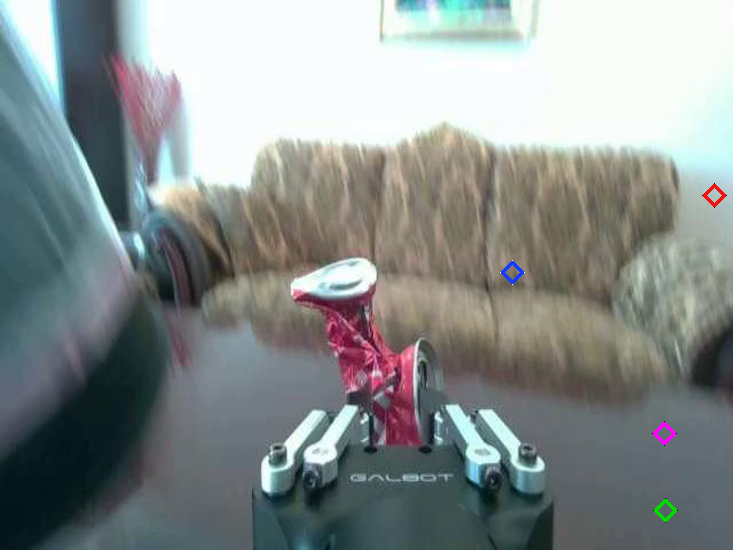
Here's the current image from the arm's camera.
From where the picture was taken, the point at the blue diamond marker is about 1.6 metres away.
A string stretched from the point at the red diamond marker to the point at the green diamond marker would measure 1.8 metres.
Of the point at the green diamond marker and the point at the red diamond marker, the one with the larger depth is the point at the red diamond marker.
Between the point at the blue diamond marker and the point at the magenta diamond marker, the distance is 1.1 metres.
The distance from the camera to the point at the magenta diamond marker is 0.6 metres.
